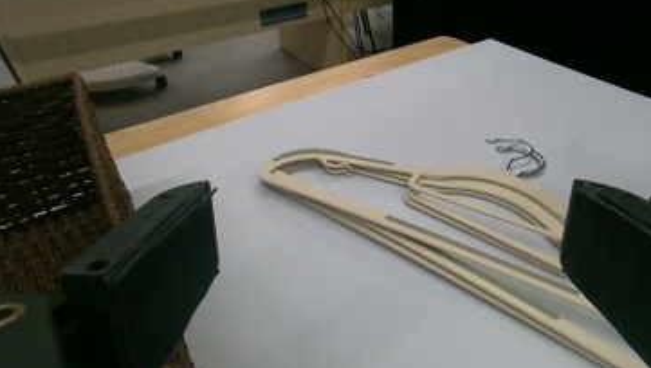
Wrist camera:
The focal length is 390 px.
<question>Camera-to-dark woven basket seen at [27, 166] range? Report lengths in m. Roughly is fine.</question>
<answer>Approximately 0.33 m.</answer>
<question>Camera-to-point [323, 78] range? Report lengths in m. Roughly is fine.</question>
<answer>Approximately 0.61 m.</answer>
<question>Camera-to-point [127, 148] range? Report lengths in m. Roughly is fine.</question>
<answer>Approximately 0.47 m.</answer>
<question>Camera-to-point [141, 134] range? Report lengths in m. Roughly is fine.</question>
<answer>Approximately 0.49 m.</answer>
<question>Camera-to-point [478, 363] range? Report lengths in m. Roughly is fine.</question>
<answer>Approximately 0.25 m.</answer>
